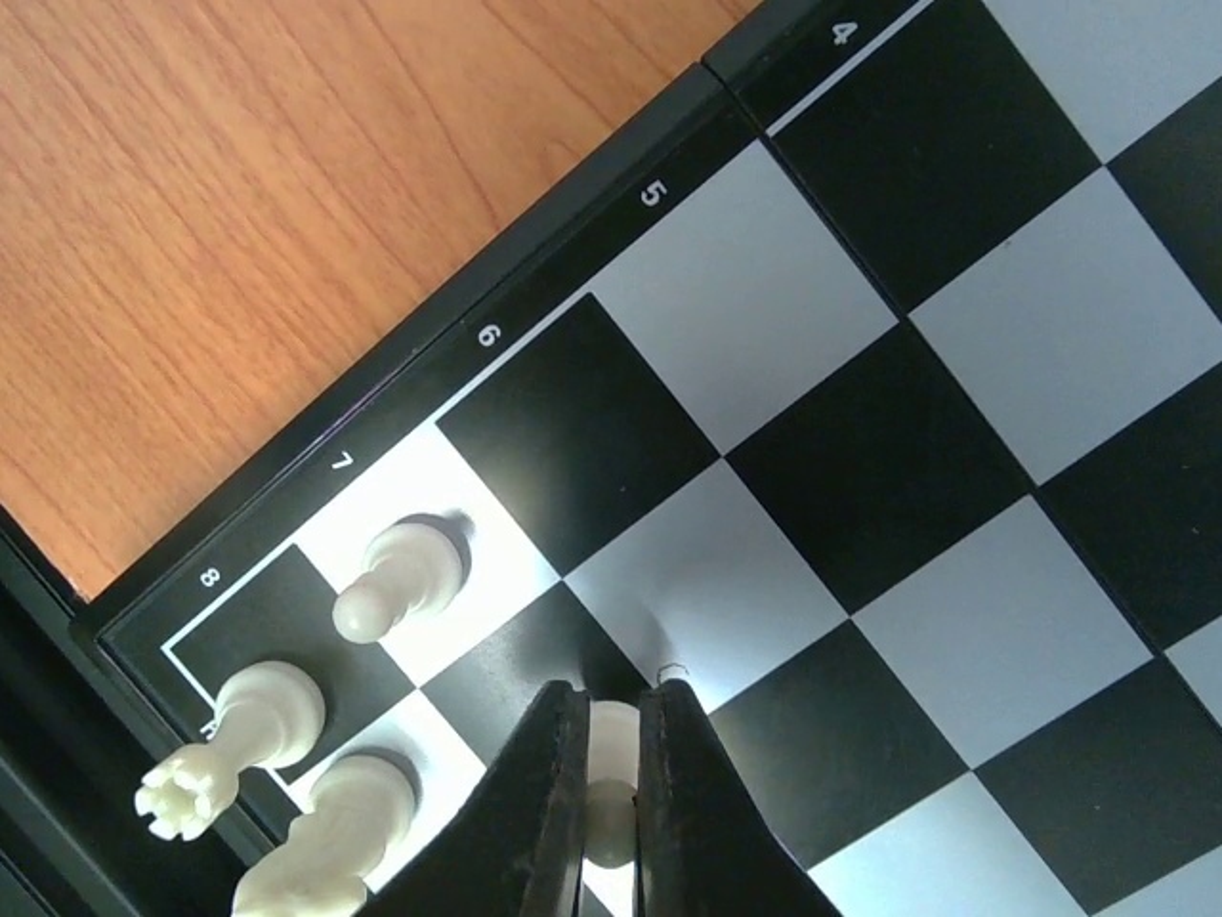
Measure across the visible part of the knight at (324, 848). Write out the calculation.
Actual span ≈ 1.4 cm
Endpoints: (292, 823), (366, 881)
Span in the image = √((366 - 292)² + (881 - 823)²) = 94 px
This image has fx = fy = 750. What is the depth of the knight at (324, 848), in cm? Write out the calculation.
Distance from the camera = focal length × actual span / span in the image = 750 × 1.4 / 94 = 11.2 cm
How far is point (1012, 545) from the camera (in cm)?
10.9
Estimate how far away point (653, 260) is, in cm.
10.8
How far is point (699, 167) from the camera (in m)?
0.106
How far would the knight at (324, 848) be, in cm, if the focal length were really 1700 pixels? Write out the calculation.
Distance from the camera = focal length × actual span / span in the image = 1700 × 1.4 / 94 = 25.3 cm
